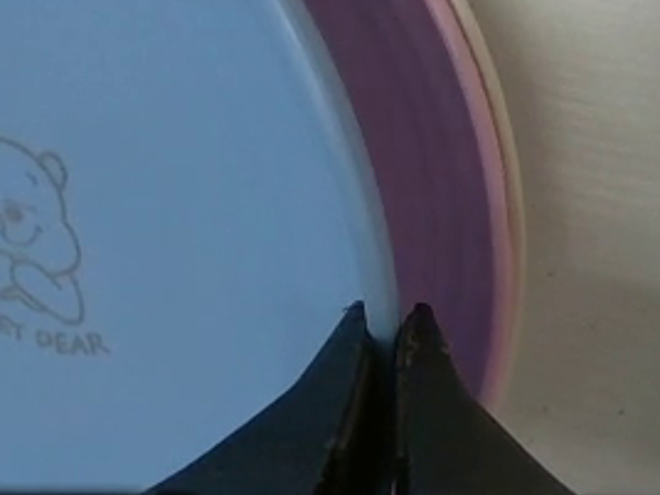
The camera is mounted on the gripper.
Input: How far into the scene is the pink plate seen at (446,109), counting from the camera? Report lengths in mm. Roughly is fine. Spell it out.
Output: One hundred seventy-five millimetres
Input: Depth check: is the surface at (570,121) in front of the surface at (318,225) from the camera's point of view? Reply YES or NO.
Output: NO
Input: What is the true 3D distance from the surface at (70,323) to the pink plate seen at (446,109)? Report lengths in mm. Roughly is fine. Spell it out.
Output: Eighty-seven millimetres
